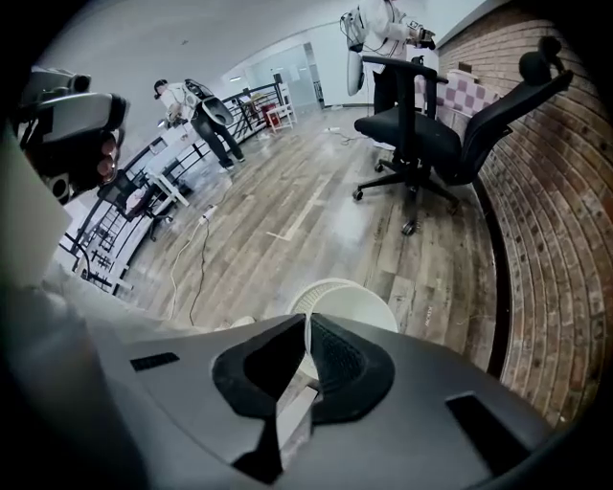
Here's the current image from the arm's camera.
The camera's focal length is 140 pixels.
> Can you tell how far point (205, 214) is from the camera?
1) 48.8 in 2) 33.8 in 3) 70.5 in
1)
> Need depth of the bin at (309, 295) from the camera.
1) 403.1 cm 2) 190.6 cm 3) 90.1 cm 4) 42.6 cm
4)
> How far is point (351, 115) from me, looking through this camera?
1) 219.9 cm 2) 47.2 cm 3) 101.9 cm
1)
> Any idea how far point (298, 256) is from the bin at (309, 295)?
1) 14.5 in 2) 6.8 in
1)
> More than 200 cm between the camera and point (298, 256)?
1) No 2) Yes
1)
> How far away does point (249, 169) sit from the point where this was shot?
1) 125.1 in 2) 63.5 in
2)
